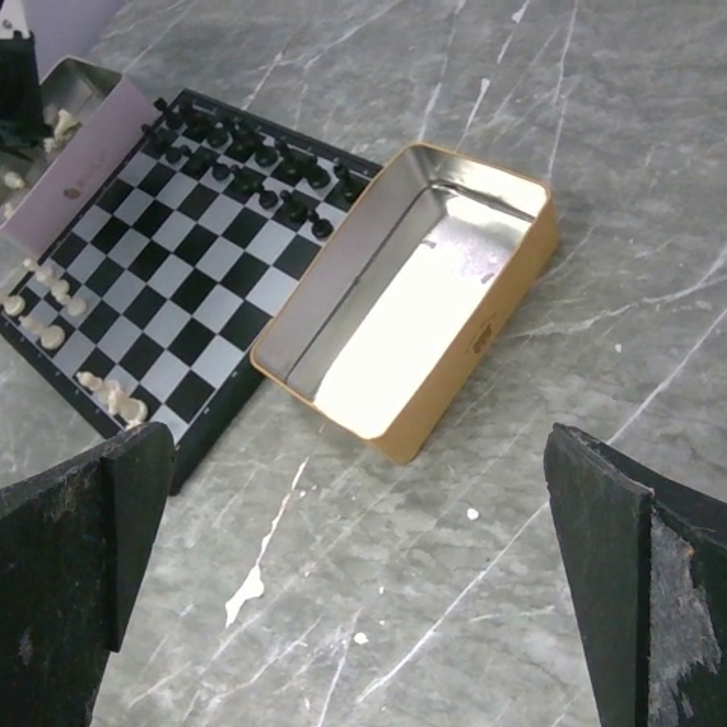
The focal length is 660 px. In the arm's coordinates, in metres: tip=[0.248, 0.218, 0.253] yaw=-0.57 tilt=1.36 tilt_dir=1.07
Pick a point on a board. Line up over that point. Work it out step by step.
Board: at (184, 261)
Where the gripper would land: (525, 592)
Gap right in the image ~ -0.242 m
Gap up in the image ~ 0.261 m
Image right, in the arm's axes = (cos(yaw), sin(yaw)) = (cos(-0.57), sin(-0.57)) = (0.842, -0.540)
Image up, in the arm's axes = (-sin(yaw), cos(yaw)) = (0.540, 0.842)
Move = gap right * image right + gap up * image up = -0.242 * (0.842, -0.540) + 0.261 * (0.540, 0.842) = (-0.063, 0.350) m
Goal = tip + move = (0.248, 0.218) + (-0.063, 0.350) = (0.185, 0.568) m
Length of the move = sqrt((-0.063)**2 + 0.350**2) = 0.356 m
Lined up before moving (within 0.02 m)? 0.356 >= 0.02, so no
